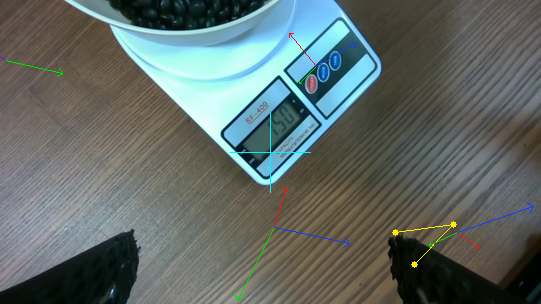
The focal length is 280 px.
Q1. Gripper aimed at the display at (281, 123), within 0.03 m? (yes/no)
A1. yes

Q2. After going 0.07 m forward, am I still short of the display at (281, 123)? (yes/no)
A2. yes

